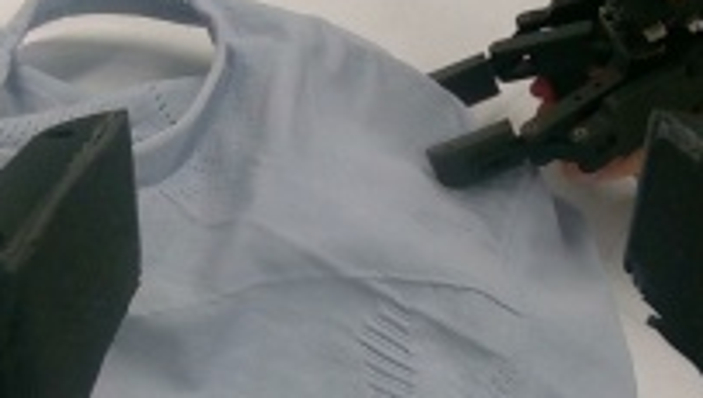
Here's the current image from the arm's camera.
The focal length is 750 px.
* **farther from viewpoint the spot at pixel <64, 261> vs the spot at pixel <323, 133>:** spot at pixel <323, 133>
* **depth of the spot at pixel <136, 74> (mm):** 344
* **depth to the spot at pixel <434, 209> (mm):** 338
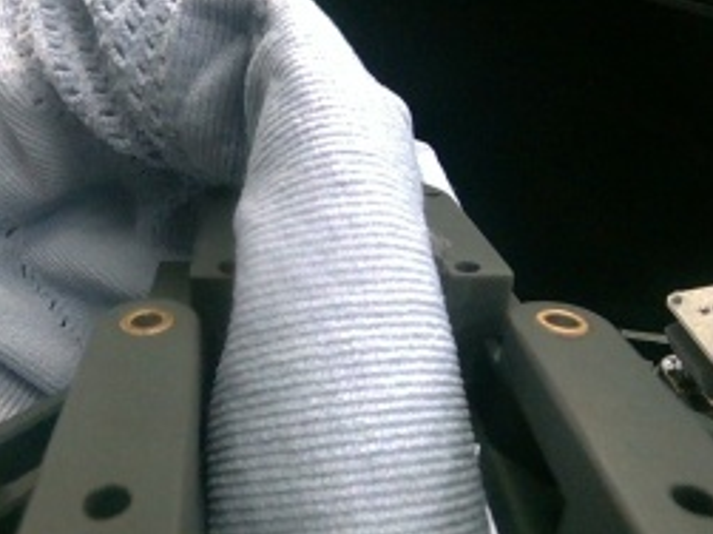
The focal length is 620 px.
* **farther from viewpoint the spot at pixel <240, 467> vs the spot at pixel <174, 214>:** spot at pixel <174, 214>
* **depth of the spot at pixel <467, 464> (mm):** 78
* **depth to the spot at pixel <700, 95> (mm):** 1093
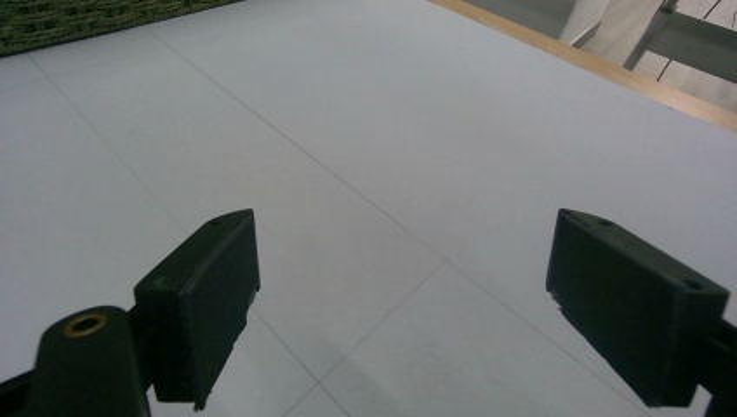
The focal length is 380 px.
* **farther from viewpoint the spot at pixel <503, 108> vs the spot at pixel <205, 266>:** spot at pixel <503, 108>
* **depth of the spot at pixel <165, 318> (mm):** 63
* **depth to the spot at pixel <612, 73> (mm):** 430
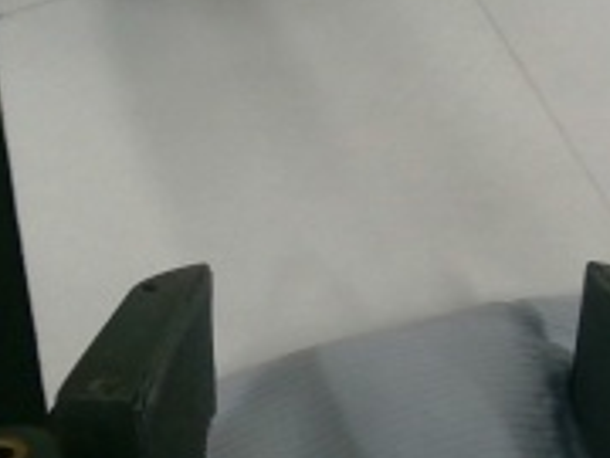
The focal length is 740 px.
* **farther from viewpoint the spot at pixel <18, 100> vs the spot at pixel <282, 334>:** spot at pixel <18, 100>
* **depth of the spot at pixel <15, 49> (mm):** 173
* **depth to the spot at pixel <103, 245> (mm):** 145
